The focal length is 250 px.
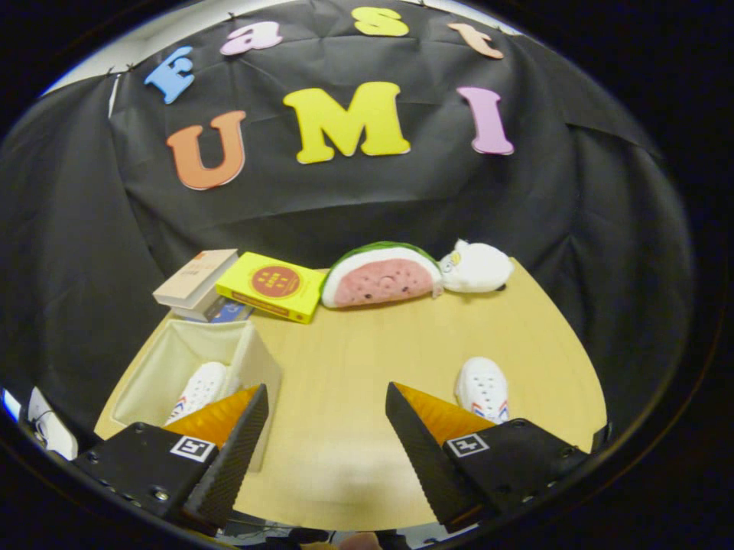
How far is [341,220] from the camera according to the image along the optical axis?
2.610 ft

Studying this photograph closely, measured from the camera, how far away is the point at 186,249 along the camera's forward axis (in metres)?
0.811

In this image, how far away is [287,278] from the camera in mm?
612

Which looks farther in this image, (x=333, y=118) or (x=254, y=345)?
(x=333, y=118)

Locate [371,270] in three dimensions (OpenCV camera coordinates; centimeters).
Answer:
(1.0, -1.3, 56.1)

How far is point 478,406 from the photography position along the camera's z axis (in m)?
0.284

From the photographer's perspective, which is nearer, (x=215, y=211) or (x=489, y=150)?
(x=489, y=150)

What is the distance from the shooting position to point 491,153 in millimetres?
667

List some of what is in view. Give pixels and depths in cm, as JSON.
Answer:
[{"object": "yellow book", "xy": [272, 286], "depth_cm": 57.5}, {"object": "open cream fabric storage box", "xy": [251, 355], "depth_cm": 32.1}, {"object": "white plush toy", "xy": [475, 266], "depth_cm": 56.7}, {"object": "wooden table", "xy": [386, 343], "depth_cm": 49.9}, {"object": "watermelon-slice plush", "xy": [382, 276], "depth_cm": 56.5}]

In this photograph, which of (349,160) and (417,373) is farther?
(349,160)

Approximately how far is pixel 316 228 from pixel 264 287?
333 millimetres

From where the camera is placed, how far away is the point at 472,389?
322mm

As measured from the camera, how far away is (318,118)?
23.86 inches

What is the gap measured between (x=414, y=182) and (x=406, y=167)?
6.3 cm

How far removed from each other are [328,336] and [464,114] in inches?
34.41

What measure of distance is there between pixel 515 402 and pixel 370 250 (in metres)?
0.489

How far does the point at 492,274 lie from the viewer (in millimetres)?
555

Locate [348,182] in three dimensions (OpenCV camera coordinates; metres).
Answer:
(-0.051, -0.338, 0.732)
